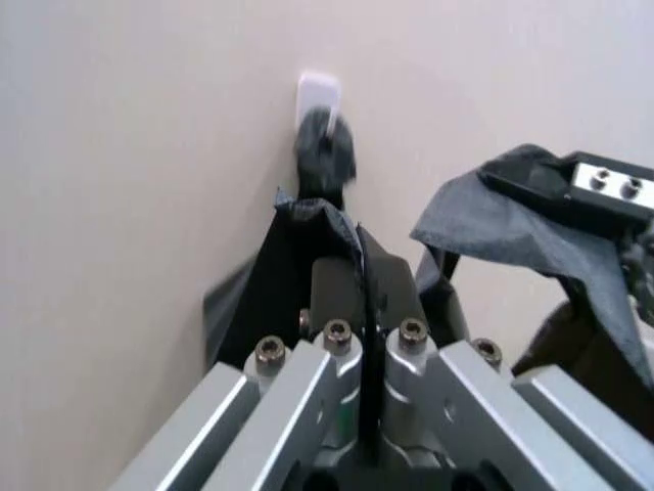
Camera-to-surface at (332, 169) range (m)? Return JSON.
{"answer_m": 0.340}
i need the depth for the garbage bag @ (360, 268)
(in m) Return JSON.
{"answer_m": 0.120}
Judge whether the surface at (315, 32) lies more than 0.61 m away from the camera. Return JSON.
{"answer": false}
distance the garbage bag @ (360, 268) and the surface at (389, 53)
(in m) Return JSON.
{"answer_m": 0.337}
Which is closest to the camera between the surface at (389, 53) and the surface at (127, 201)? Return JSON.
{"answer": "surface at (127, 201)"}
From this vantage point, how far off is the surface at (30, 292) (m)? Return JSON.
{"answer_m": 0.273}
